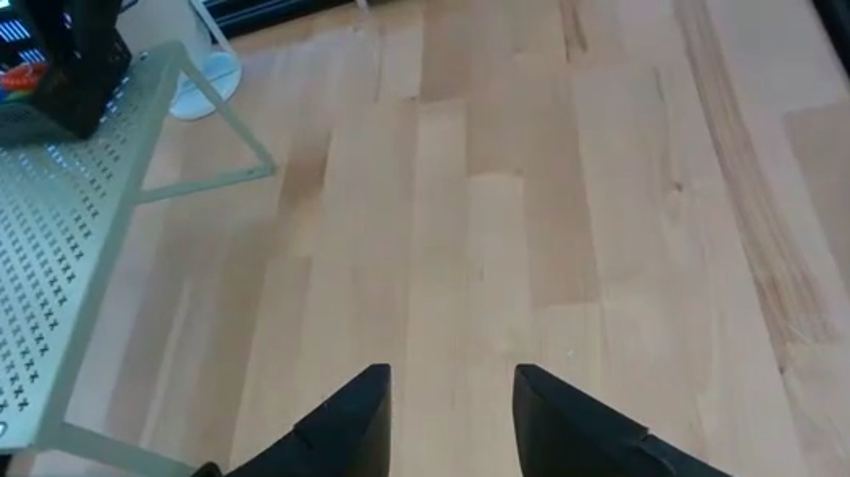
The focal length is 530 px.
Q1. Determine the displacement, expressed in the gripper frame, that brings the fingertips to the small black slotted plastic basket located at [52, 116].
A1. left by 26.1 cm, up by 5.0 cm, forward by 29.5 cm

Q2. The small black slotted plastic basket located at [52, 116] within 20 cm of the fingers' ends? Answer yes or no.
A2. no

